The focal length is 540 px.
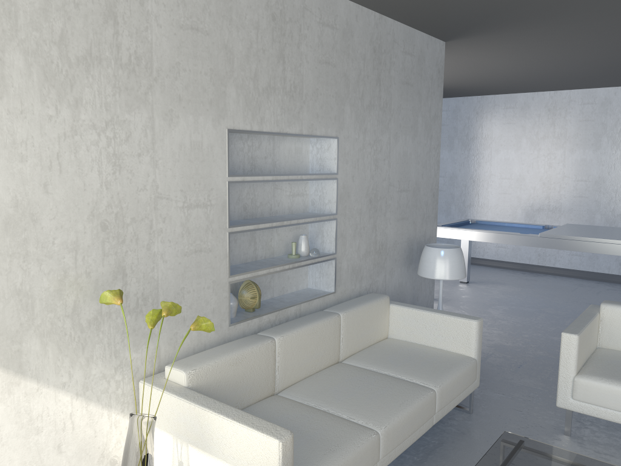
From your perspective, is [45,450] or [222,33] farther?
[222,33]

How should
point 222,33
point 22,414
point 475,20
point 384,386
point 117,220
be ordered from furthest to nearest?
point 475,20 → point 384,386 → point 222,33 → point 117,220 → point 22,414

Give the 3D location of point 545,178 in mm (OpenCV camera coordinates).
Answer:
(3233, -747, 7399)

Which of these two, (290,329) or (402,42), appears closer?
(290,329)

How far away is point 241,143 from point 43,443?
1715mm

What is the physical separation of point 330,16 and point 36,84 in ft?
6.02

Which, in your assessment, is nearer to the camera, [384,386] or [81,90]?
[81,90]

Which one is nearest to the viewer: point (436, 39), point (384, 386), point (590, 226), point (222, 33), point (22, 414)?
point (22, 414)

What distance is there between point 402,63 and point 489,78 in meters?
2.82

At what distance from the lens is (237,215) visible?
3000 mm

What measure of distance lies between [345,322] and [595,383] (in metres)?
1.39

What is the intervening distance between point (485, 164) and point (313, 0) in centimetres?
551

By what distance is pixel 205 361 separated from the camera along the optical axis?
2.33m

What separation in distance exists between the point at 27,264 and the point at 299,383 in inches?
57.7

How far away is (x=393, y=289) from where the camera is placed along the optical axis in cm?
407

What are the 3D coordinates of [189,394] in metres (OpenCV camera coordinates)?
(-0.48, 0.65, 2.15)

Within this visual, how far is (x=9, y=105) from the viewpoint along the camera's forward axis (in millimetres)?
1811

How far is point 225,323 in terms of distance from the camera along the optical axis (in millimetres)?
2704

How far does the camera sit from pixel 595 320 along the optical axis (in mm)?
3311

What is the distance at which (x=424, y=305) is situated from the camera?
14.9 ft

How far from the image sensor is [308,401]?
2.60 metres

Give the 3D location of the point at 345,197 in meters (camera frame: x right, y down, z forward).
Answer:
(0.23, -0.23, 3.45)

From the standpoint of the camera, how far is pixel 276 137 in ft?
10.5
